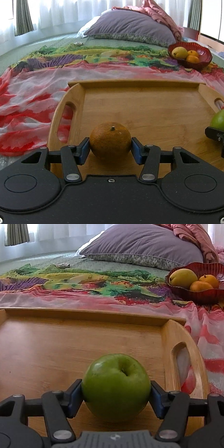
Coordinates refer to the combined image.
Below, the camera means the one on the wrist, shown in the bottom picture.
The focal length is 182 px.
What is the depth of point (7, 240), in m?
1.247
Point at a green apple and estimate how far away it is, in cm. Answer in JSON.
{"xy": [115, 386], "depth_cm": 11.0}
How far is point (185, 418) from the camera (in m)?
0.068
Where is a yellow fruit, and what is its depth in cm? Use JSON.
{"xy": [182, 278], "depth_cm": 43.7}
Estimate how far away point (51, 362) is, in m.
0.215
